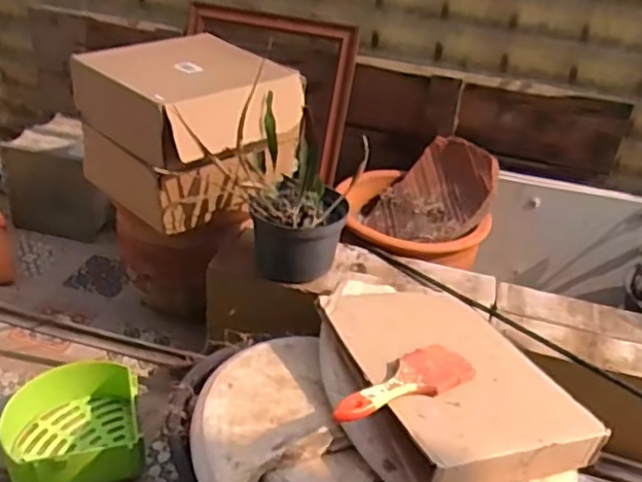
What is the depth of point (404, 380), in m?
0.726
